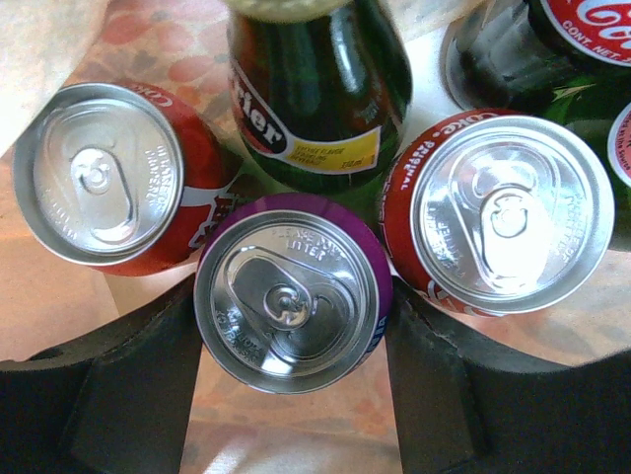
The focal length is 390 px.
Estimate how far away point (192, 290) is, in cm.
12.3
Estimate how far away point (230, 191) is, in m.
0.134
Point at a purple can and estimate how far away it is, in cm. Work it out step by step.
Pixel: (294, 281)
Edge pixels: (293, 194), (293, 392)
Apparent size = 392 - 194 = 198 px
Physical size ≈ 5.9 cm
Distance = focal length · physical size / apparent size = 390 · 5.9 / 198 = 11.6 cm
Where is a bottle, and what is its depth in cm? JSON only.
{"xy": [320, 83], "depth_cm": 8.9}
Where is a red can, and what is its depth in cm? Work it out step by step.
Pixel: (125, 190)
Edge pixels: (49, 249), (194, 109)
Apparent size = √((194 - 49)² + (249 - 109)²) = 202 px
Physical size ≈ 6.1 cm
Distance = focal length · physical size / apparent size = 390 · 6.1 / 202 = 11.8 cm
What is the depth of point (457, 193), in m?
0.104
